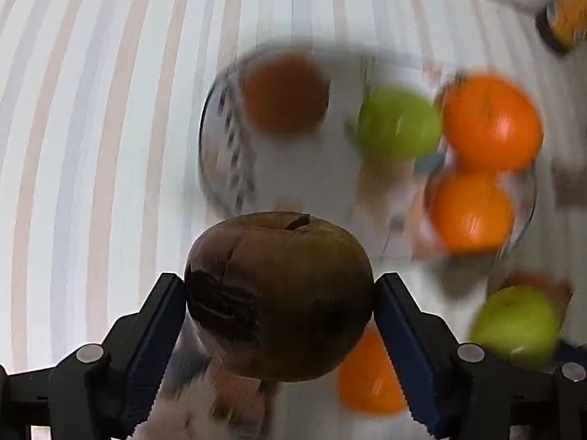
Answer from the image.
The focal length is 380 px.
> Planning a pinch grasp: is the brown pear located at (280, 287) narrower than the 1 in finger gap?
no
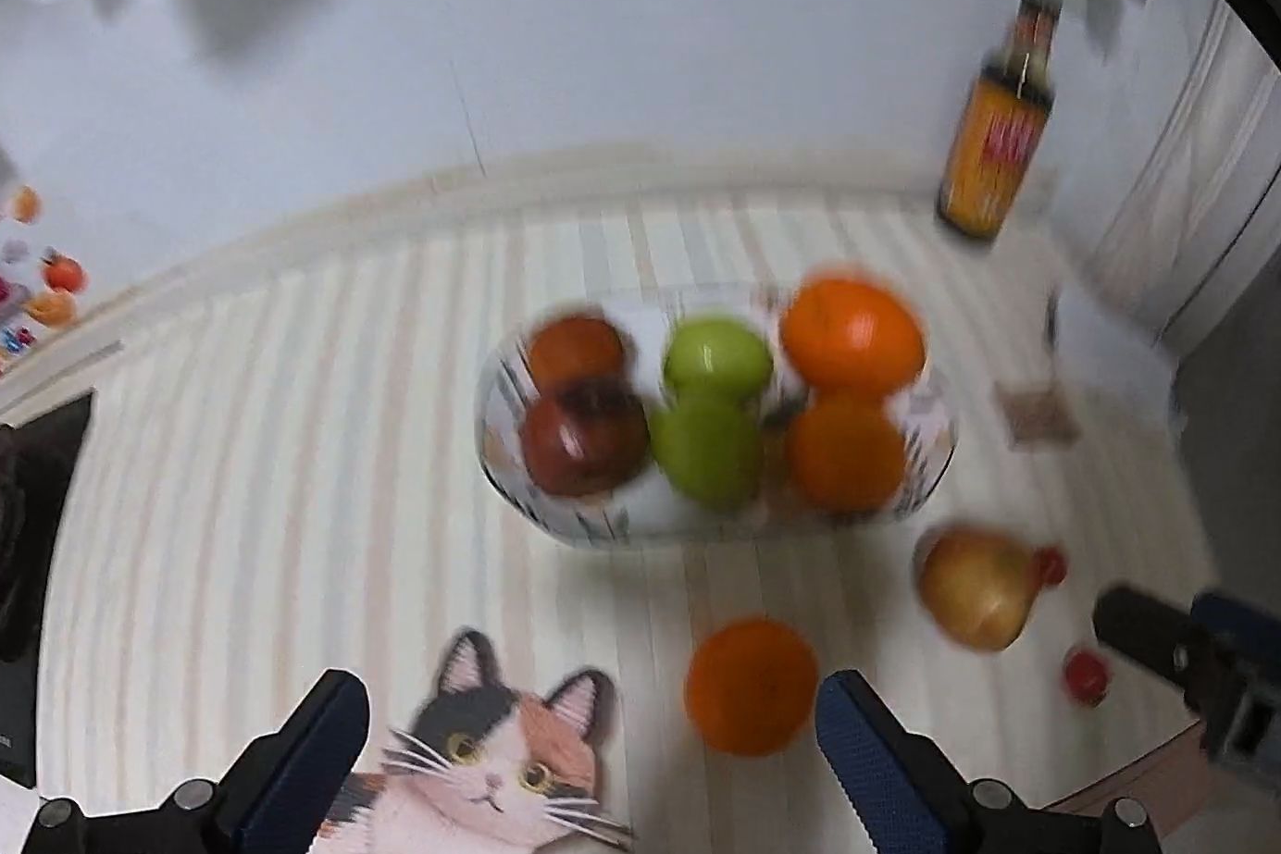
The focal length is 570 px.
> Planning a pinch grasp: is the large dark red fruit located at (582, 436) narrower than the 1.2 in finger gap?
no
